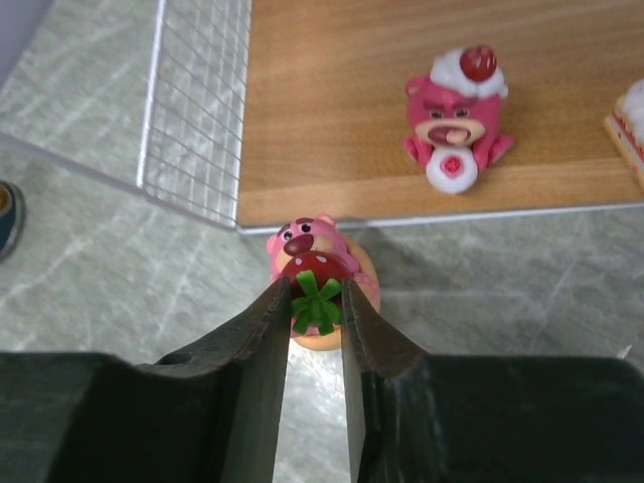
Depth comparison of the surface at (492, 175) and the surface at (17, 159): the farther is the surface at (17, 159).
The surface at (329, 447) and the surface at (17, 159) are three hundred forty-eight millimetres apart.
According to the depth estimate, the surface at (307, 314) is one hundred fifty-six millimetres from the camera.
